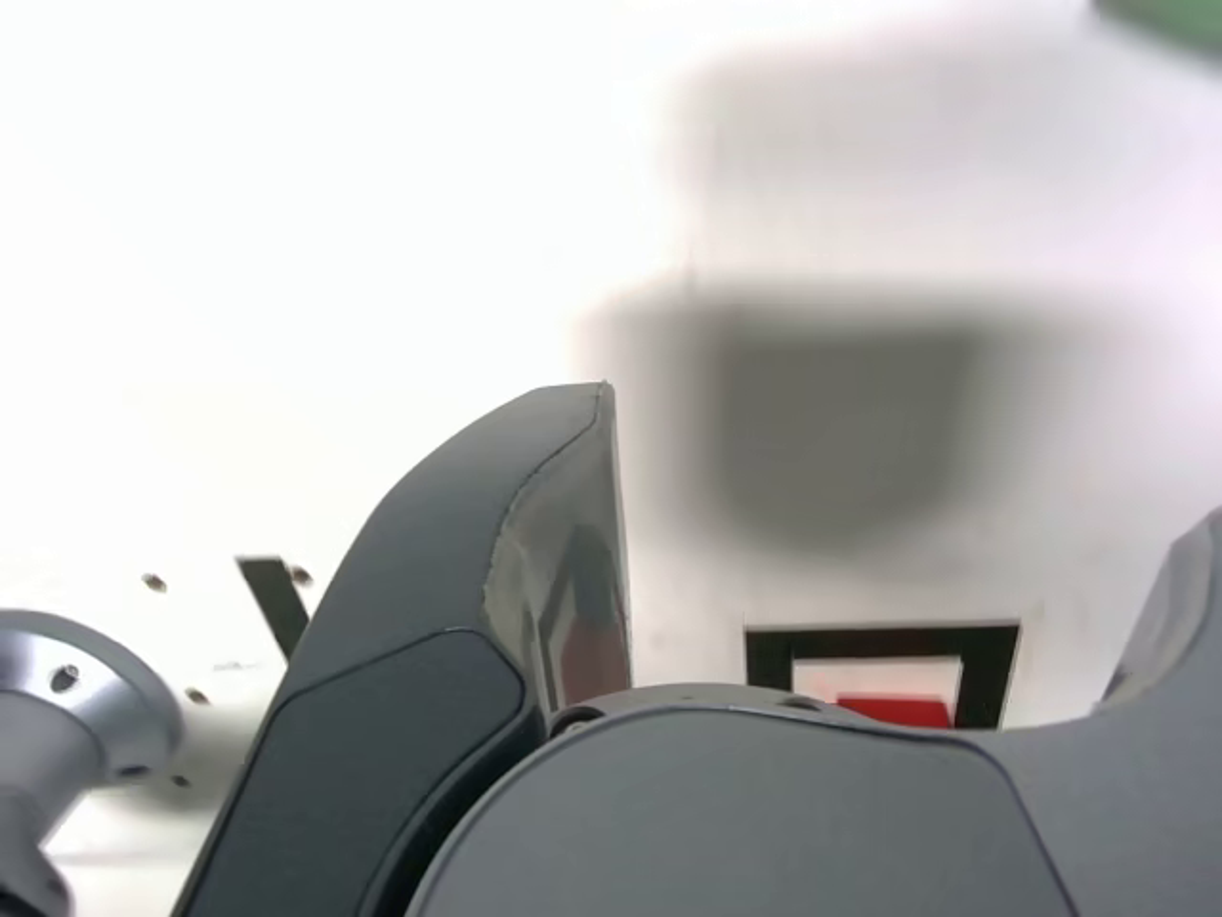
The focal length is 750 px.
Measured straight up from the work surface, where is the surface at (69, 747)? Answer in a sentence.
It's 0.033 metres up.
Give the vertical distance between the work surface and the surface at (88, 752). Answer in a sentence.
It's 0.028 metres up.
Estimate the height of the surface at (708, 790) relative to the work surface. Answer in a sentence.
It's 0.172 metres up.
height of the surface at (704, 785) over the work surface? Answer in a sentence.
It's 0.171 metres up.
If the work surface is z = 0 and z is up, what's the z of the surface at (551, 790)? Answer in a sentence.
Its height is 0.172 metres.
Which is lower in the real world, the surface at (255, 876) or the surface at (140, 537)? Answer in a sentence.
The surface at (140, 537) is lower.
